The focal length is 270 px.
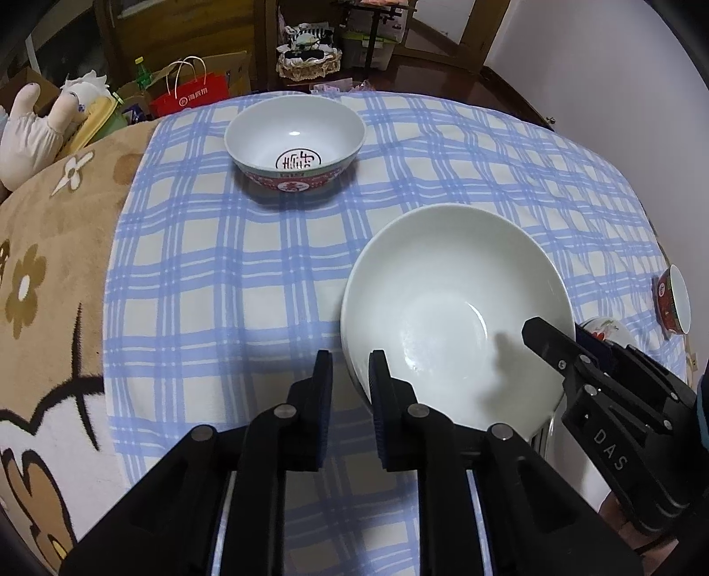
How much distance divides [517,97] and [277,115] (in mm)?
1947

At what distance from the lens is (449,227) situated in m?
0.15

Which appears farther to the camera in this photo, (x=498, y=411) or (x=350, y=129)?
(x=350, y=129)

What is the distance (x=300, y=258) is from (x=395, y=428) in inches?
5.59

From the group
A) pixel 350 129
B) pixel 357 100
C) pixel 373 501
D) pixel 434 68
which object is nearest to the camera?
pixel 373 501

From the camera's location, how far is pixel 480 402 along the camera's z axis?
0.15m

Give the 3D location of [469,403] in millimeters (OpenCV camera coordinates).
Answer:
(74, 72, 150)

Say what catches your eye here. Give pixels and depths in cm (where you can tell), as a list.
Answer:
- red patterned bowl (294, 146): 23.5 cm
- red bag (190, 95): 52.4 cm
- small red cup (673, 301)
- white bowl (456, 310): 17.2 cm

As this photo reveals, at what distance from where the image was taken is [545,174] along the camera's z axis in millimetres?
273

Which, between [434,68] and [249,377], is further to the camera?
[434,68]

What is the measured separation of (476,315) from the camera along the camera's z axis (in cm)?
17.2

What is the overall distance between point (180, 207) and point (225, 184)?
0.04 meters

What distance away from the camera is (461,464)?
53mm

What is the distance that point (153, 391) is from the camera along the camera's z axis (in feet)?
0.44

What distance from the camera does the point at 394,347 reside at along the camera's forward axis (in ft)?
0.53

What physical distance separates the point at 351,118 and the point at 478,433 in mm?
242

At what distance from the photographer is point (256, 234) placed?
19.1 centimetres

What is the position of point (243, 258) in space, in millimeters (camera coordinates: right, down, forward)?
(-75, -21, 180)
